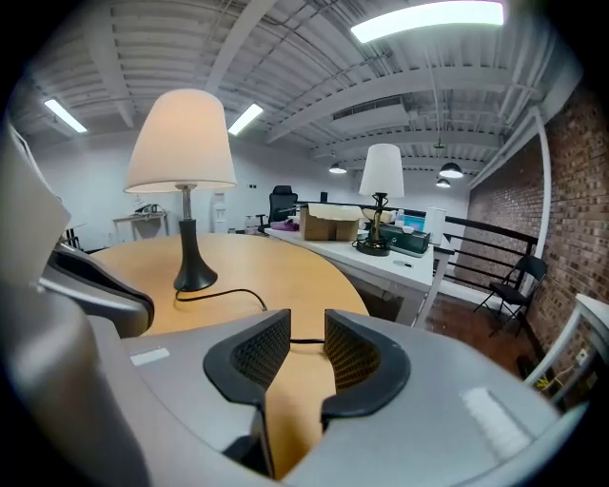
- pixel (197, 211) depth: 292.5 centimetres
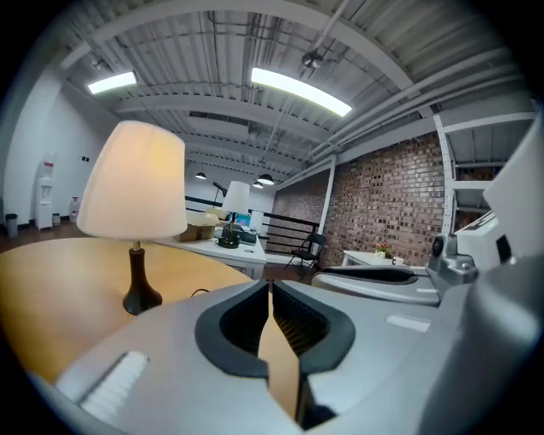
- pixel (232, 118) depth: 229.8 centimetres
